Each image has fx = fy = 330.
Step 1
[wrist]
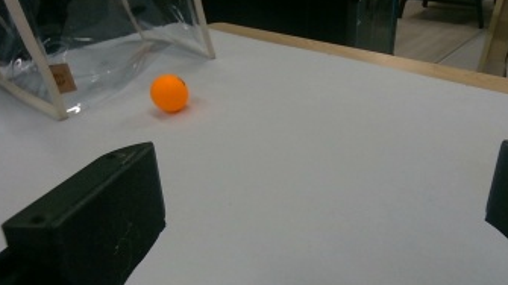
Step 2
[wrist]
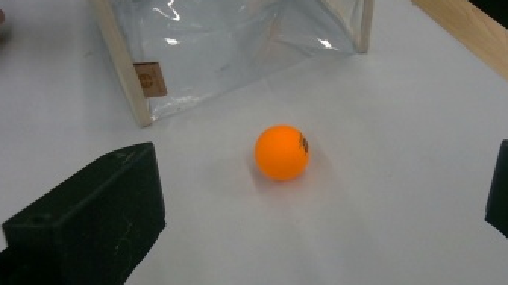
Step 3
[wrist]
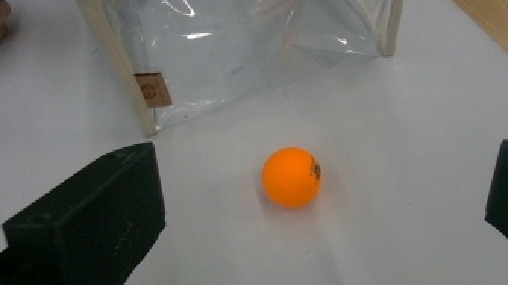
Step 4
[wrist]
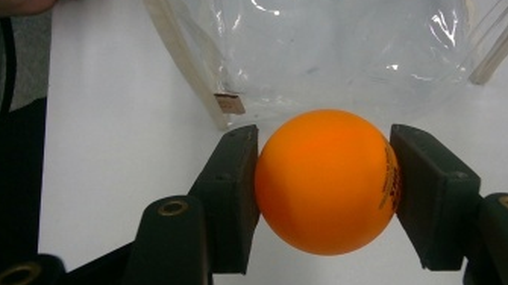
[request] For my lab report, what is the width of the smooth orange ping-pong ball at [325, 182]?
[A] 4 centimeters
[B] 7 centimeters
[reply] A
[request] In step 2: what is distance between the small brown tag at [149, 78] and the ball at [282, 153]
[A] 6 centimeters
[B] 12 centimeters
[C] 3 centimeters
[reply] B
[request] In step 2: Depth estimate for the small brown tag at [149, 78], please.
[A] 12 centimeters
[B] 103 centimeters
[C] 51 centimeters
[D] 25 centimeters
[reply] D
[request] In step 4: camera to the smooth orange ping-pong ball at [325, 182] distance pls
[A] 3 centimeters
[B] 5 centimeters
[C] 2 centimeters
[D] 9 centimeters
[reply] D
